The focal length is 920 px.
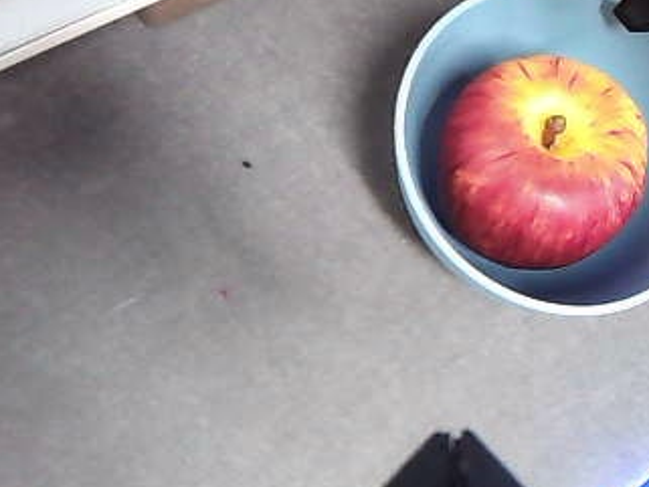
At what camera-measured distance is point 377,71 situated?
0.367 m

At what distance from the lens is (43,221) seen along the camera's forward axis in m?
0.337

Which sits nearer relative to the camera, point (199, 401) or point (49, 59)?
point (199, 401)

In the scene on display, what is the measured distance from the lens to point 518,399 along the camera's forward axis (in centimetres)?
33.9

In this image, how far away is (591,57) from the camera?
34.6 cm

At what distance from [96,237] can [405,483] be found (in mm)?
246

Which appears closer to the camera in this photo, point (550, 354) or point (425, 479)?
point (425, 479)

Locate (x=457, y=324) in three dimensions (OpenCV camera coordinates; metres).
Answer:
(0.050, 0.031, 0.344)

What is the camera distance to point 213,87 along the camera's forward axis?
0.357 metres

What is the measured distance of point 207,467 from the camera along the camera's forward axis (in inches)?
12.66

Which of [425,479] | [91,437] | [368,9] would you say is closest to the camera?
[425,479]

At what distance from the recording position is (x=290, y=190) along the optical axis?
0.350 meters

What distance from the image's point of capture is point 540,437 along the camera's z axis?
0.336 metres

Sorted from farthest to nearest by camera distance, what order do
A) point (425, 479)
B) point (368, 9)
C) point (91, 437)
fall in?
point (368, 9) → point (91, 437) → point (425, 479)

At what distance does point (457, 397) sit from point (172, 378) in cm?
10.2

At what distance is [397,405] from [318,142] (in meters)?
0.105

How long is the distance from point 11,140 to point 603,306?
0.214m

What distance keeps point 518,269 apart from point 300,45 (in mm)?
124

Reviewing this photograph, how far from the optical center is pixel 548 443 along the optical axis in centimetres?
33.6

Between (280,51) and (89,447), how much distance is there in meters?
0.161

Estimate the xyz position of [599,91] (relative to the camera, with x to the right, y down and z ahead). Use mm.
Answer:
(93, -52, 305)

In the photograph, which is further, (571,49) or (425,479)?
(571,49)

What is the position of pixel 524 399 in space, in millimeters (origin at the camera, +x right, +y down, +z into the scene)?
(75, 59, 339)
